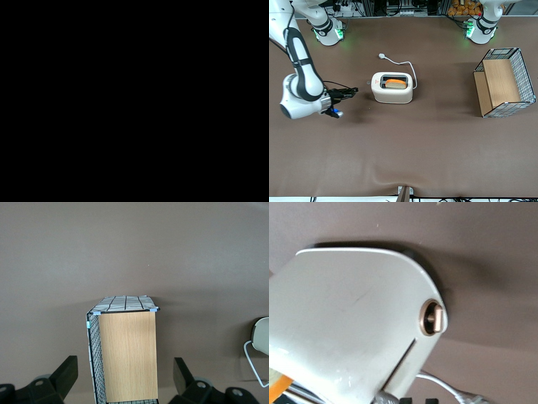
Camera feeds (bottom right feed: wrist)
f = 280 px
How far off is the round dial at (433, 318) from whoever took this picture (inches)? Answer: That's 11.2 inches.
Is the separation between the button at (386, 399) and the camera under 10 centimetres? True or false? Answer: False
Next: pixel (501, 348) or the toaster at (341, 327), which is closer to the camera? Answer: The toaster at (341, 327) is nearer the lens.
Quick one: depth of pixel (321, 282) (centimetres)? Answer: Close to 29.0 centimetres.
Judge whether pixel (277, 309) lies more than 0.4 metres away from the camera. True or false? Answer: False
